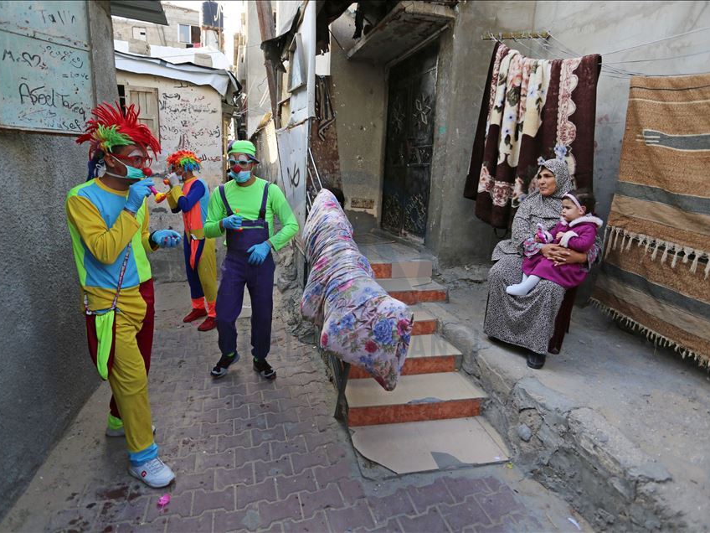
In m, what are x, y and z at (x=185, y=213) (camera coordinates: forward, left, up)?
(4.64, 1.99, 0.62)

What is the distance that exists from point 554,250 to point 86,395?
12.7ft

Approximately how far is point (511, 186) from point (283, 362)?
2.93 meters

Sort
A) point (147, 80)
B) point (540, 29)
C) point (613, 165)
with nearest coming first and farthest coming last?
point (613, 165)
point (540, 29)
point (147, 80)

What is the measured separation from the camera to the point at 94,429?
2.88m

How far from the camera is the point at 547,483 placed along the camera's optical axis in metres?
2.57

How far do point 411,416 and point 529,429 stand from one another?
0.83 m

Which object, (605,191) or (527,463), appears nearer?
(527,463)

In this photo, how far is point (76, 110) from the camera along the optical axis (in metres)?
2.49

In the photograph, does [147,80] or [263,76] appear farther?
[263,76]

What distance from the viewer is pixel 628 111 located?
3260 mm

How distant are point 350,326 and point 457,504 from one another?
1.28 metres

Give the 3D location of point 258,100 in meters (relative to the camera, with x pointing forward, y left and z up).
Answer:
(13.40, 3.27, 5.62)

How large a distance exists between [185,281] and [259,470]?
15.2 ft

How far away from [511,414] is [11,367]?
3168 millimetres

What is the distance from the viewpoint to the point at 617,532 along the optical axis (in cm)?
213

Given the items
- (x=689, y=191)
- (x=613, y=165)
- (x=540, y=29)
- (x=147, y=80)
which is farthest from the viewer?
(x=147, y=80)

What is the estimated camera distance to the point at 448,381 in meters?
3.37

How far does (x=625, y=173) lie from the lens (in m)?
3.33

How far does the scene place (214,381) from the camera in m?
3.59

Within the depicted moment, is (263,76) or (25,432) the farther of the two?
(263,76)

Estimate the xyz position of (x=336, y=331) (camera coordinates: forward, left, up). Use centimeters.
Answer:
(229, 11, -37)

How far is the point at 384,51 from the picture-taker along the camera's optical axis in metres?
5.71
